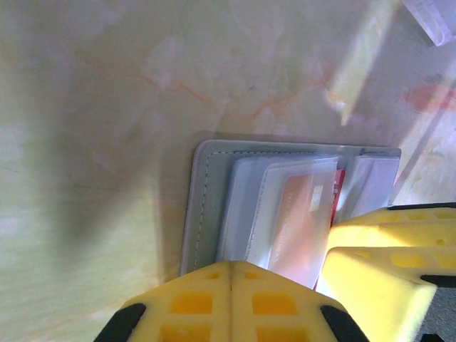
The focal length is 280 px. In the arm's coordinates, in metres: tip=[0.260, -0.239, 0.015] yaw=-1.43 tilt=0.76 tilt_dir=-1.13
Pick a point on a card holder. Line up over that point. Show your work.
Card holder: pixel (207, 206)
Spot straight below the gripper: (231, 258)
Error right in the picture ≈ -0.008 m
Error up in the picture ≈ 0.020 m
Picture right, in the arm's axes = (cos(yaw), sin(yaw)) = (cos(-1.43), sin(-1.43)) = (0.140, -0.990)
Picture up, in the arm's axes = (-sin(yaw), cos(yaw)) = (0.990, 0.140)
Move = error right × picture right + error up × picture up = -0.008 × (0.140, -0.990) + 0.020 × (0.990, 0.140) = (0.019, 0.011) m
Goal = tip + move = (0.260, -0.239) + (0.019, 0.011) = (0.279, -0.228) m
Distance to move = √(0.019² + 0.011²) = 0.022 m
Lined up already (within 0.02 m)? 0.022 ≥ 0.02, so no
